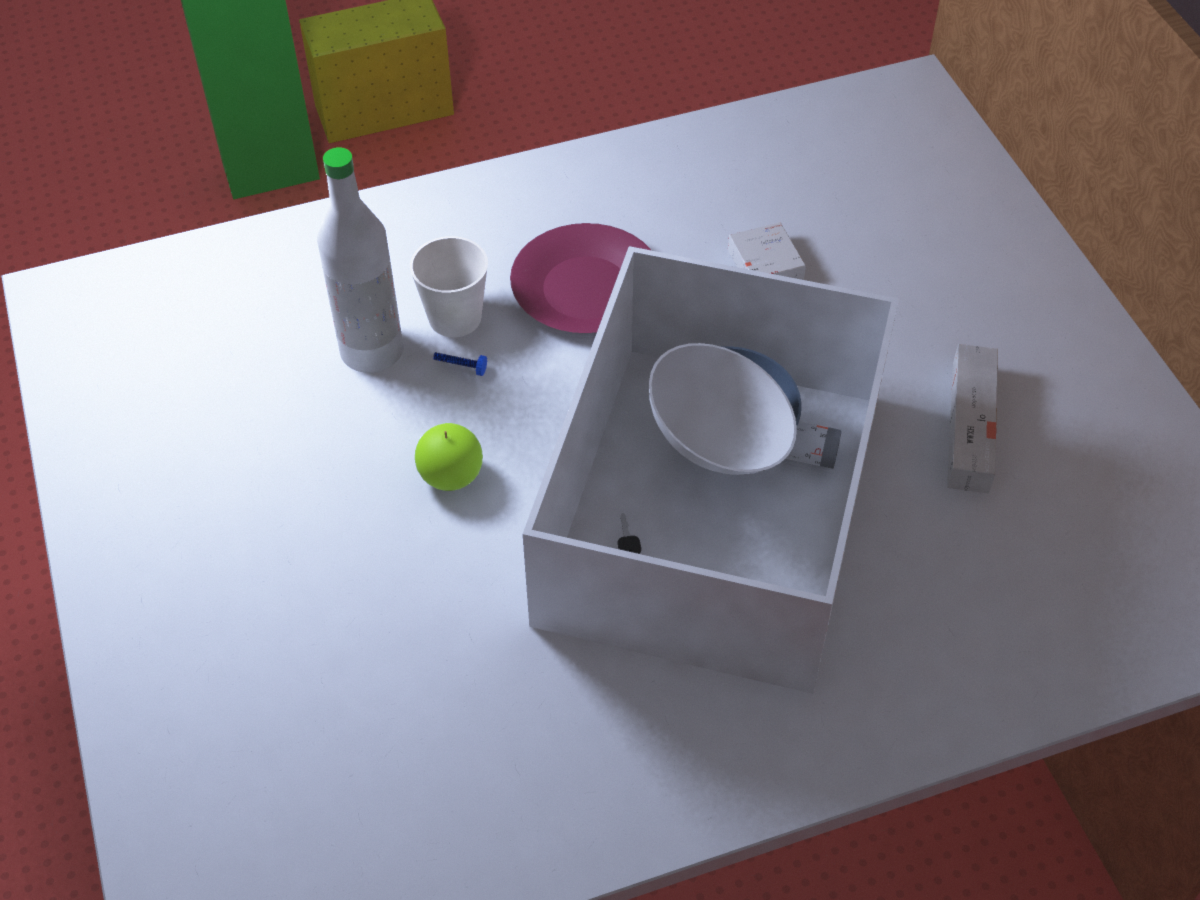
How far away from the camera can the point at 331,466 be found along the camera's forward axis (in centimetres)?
178.1

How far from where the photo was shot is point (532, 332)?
1903 millimetres

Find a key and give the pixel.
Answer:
(628,539)

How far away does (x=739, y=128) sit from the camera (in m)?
2.12

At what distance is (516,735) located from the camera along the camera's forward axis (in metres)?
1.58

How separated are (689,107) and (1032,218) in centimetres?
154.6

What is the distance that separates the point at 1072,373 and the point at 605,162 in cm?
65.8

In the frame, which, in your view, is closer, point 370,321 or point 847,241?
point 370,321

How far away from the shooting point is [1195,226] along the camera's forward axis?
174.1 cm

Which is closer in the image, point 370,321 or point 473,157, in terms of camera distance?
point 370,321

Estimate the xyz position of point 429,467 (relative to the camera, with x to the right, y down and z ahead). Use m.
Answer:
(-0.184, 0.019, 1.715)

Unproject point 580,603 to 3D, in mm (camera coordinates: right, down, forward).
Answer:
(-20, 154, 1588)

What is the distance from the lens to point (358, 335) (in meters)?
1.81

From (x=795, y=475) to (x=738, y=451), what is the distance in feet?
0.34

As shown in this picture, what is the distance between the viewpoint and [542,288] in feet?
6.37

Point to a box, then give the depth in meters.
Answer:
[766,251], 1.945 meters

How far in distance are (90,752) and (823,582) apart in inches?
30.14

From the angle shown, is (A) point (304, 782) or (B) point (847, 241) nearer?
(A) point (304, 782)

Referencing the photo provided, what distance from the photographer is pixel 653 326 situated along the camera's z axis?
6.018 ft
